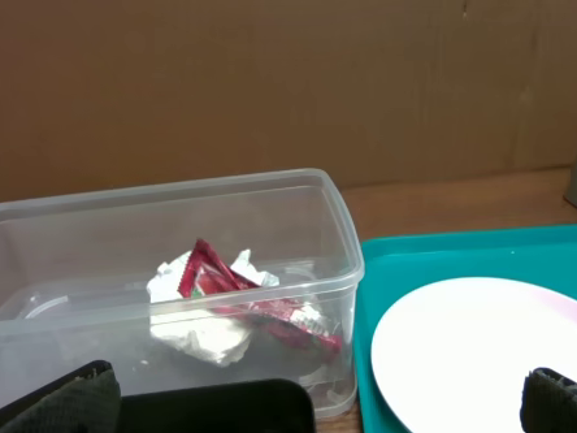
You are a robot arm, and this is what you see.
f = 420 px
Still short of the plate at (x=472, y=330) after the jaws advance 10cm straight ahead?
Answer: yes
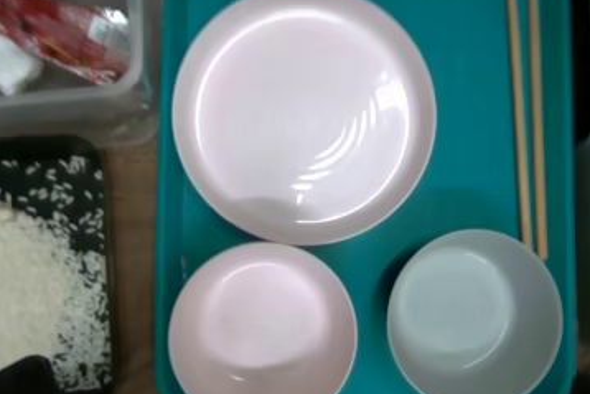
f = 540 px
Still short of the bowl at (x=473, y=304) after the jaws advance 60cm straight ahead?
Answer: no
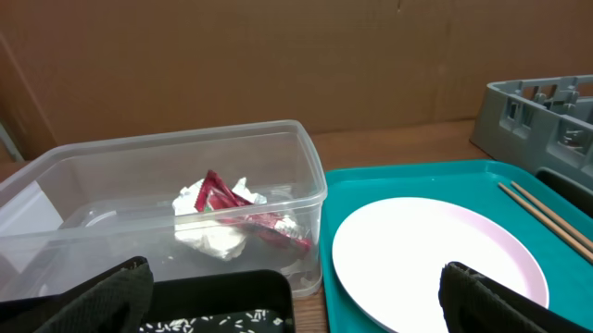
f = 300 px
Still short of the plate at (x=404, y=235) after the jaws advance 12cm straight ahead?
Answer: yes
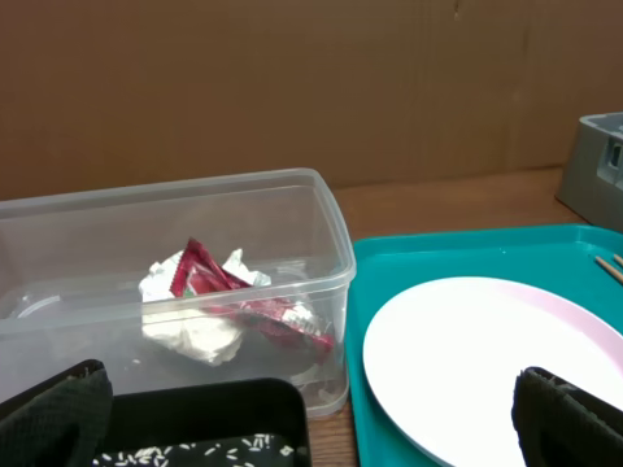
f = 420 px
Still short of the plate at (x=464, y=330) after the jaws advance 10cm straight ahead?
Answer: yes
